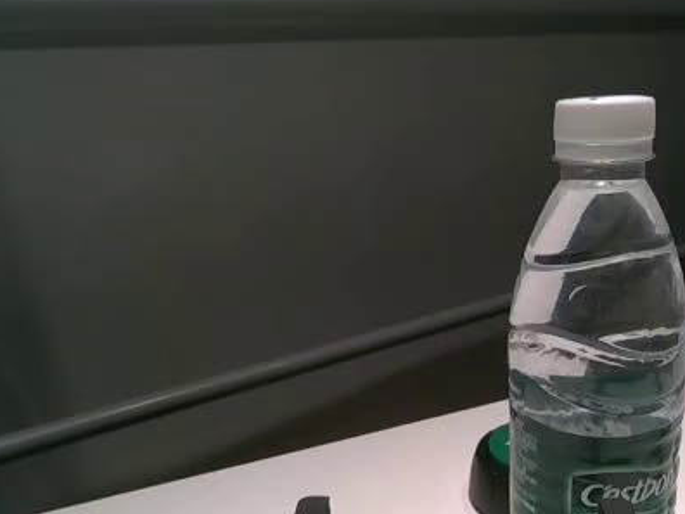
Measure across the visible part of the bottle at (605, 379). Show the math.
Actual size ≈ 5.8 cm
Edge pixels: (509, 379), (684, 379)
Apparent size = 684 - 509 = 175 px
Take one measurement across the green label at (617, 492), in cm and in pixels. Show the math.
Actual size ≈ 5.9 cm
Edge pixels: (511, 485), (675, 497)
Apparent size = √((675 - 511)² + (497 - 485)²) = 164 px
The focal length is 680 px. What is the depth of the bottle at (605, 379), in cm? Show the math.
Depth = focal length × actual size / apparent size = 680 × 5.8 / 175 = 22.5 cm
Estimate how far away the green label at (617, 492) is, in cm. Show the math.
Depth = focal length × actual size / apparent size = 680 × 5.9 / 164 = 24.5 cm
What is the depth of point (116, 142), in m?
0.769
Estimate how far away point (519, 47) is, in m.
0.979
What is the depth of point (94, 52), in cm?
73.3
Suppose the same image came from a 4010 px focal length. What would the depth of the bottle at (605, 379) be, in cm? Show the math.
Depth = focal length × actual size / apparent size = 4010 × 5.8 / 175 = 132.9 cm
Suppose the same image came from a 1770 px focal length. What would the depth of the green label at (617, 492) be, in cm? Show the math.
Depth = focal length × actual size / apparent size = 1770 × 5.9 / 164 = 63.7 cm
